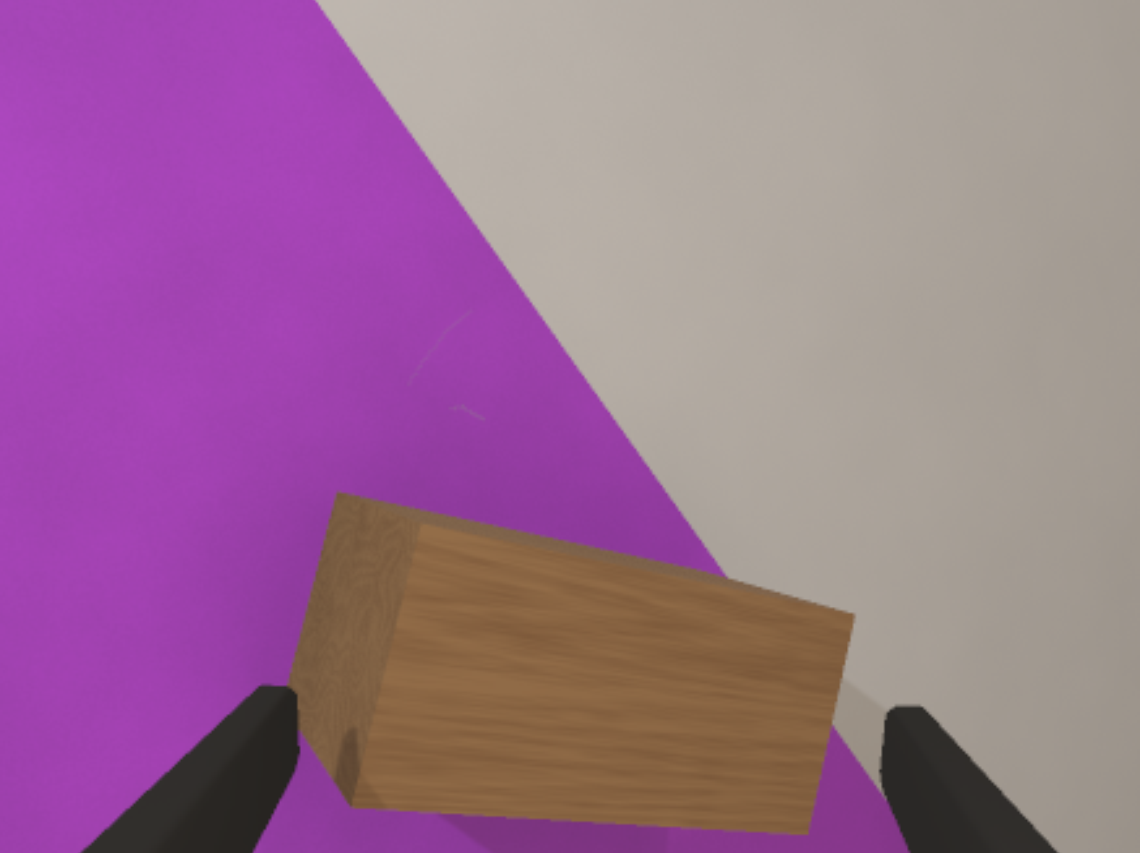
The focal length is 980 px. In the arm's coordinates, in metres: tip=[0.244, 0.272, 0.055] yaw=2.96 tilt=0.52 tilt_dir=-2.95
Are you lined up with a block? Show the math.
Block: pixel (559, 679)
Spot straight below the gripper: (537, 698)
Error right in the image ≈ 0.005 m
Error up in the image ≈ 0.003 m
Image right, in the arm's axes = (cos(yaw), sin(yaw)) = (cos(2.96), sin(2.96)) = (-0.984, 0.181)
Image up, in the arm's axes = (-sin(yaw), cos(yaw)) = (-0.181, -0.984)
Move = error right × image right + error up × image up = 0.005 × (-0.984, 0.181) + 0.003 × (-0.181, -0.984) = (-0.005, -0.002) m
New position = tip + move = (0.244, 0.272) + (-0.005, -0.002) = (0.239, 0.270) m
Length of the move = √((-0.005)² + (-0.002)²) = 0.005 m
Lined up (within 0.02 m)? 0.005 < 0.02, so yes
